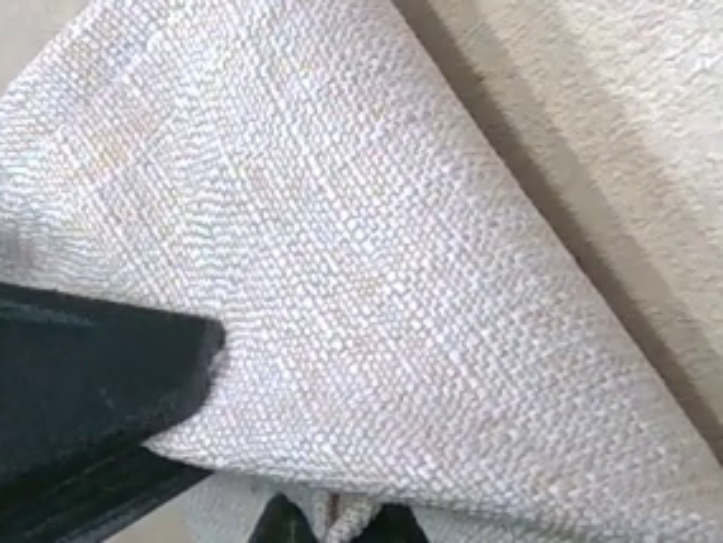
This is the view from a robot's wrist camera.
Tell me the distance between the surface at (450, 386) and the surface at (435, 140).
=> 0.027 meters.
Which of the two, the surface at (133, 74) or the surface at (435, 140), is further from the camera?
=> The surface at (133, 74).
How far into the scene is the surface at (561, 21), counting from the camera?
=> 0.124 meters.
